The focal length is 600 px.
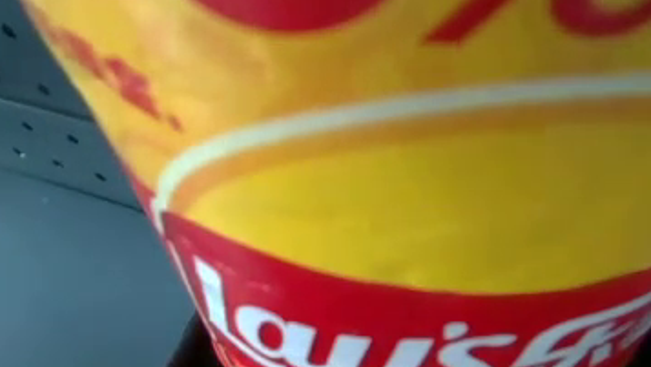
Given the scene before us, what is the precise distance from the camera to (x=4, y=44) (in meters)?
0.240

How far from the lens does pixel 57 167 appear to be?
31.3 centimetres

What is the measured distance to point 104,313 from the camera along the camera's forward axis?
27.8 cm

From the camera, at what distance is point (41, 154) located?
31.0cm

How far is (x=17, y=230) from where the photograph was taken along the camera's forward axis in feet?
1.059

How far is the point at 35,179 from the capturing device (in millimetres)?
343

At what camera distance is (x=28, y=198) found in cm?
33.5

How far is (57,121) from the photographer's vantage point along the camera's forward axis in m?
0.271
